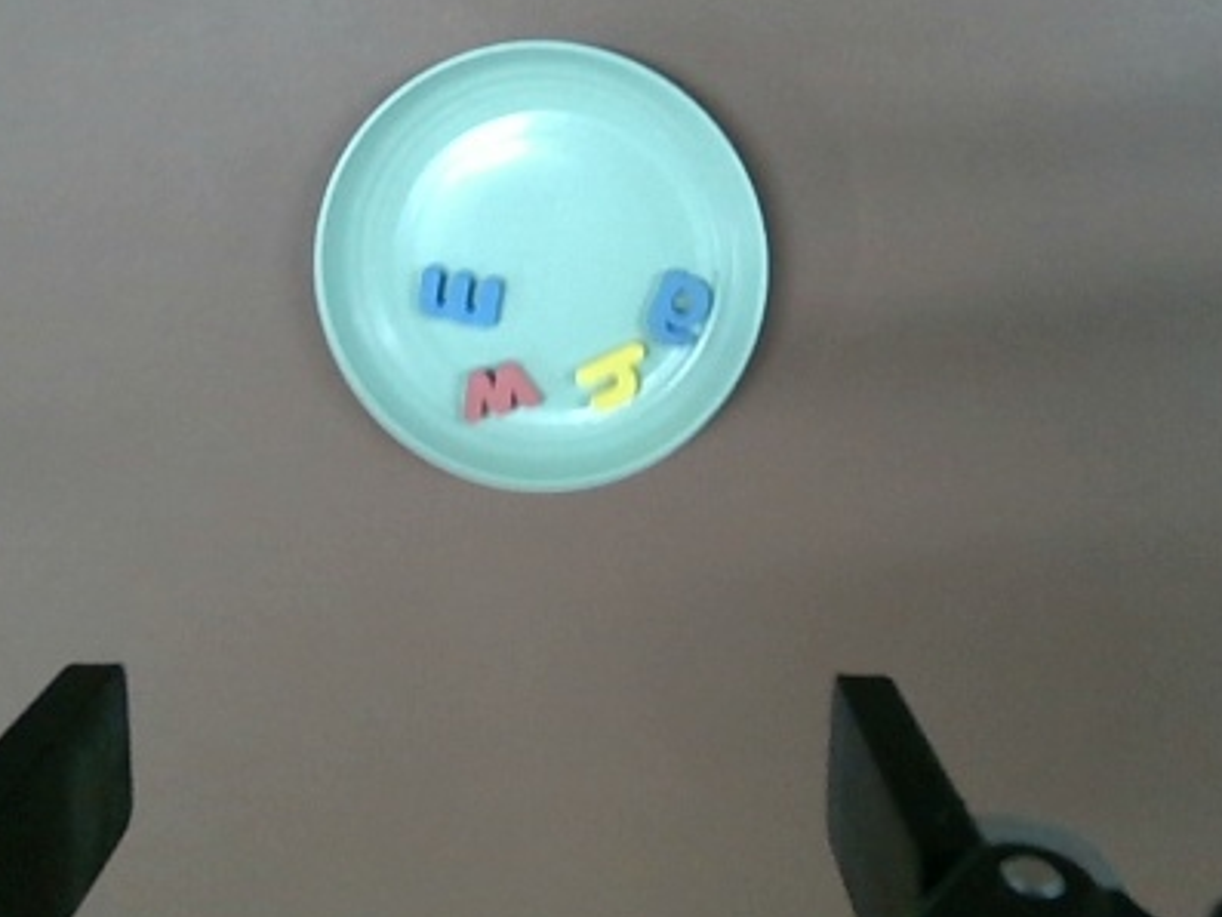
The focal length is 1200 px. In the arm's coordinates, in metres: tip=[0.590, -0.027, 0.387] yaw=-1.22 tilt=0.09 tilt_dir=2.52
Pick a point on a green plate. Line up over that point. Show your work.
Green plate: pixel (537, 232)
Where the gripper would land: (596, 304)
Error right in the image ≈ -0.026 m
Error up in the image ≈ 0.033 m
Image right, in the arm's axes = (cos(yaw), sin(yaw)) = (cos(-1.22), sin(-1.22)) = (0.344, -0.939)
Image up, in the arm's axes = (-sin(yaw), cos(yaw)) = (0.939, 0.344)
Move = error right × image right + error up × image up = -0.026 × (0.344, -0.939) + 0.033 × (0.939, 0.344) = (0.022, 0.036) m
New position = tip + move = (0.590, -0.027) + (0.022, 0.036) = (0.612, 0.009) m
Distance to move = √(0.022² + 0.036²) = 0.042 m
Lined up to begin with (within 0.02 m)? 0.042 ≥ 0.02, so no
